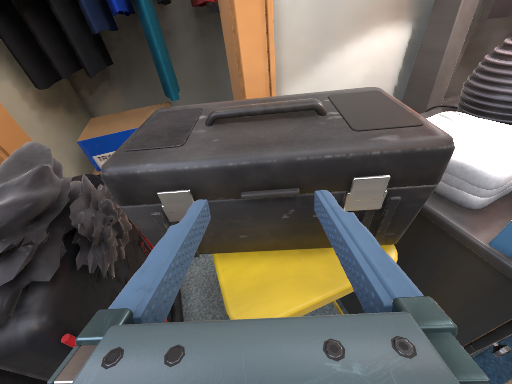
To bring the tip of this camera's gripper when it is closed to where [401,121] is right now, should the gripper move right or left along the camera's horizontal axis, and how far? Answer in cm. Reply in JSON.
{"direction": "right", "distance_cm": 16.5}

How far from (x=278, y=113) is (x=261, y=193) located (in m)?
0.13

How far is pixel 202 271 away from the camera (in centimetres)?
105.3

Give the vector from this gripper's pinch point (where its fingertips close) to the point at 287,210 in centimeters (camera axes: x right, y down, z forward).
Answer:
(3.6, 1.4, 11.1)

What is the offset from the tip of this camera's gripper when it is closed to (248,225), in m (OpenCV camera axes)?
(-0.014, 0.036, 0.132)

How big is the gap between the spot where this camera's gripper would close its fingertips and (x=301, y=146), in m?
0.10

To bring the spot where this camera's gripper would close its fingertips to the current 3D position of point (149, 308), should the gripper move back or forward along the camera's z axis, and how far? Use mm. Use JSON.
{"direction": "back", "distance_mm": 88}

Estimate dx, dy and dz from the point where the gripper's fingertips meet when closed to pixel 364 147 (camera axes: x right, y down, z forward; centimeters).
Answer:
(10.9, -5.6, 5.8)

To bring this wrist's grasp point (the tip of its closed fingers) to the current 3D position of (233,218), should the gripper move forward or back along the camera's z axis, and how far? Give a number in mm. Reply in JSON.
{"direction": "forward", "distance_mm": 122}

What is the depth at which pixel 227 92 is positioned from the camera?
1.41 m

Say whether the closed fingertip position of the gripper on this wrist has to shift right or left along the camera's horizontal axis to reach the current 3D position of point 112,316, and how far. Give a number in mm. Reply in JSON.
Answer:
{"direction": "left", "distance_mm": 51}

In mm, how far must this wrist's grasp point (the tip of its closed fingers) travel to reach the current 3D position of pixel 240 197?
98

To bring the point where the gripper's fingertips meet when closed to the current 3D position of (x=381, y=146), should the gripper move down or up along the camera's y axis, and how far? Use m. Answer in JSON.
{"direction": "up", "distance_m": 0.057}

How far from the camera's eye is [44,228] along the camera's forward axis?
368mm

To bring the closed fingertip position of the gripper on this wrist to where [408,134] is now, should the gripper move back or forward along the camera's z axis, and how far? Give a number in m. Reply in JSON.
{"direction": "forward", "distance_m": 0.065}

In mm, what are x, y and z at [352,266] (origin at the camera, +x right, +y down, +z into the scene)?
(42, 33, 95)

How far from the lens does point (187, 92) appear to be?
4.349ft

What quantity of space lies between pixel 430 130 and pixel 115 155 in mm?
361

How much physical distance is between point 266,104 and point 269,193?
125 millimetres

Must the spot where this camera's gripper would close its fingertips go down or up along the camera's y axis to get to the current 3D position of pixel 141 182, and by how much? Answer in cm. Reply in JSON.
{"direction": "up", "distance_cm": 2.1}
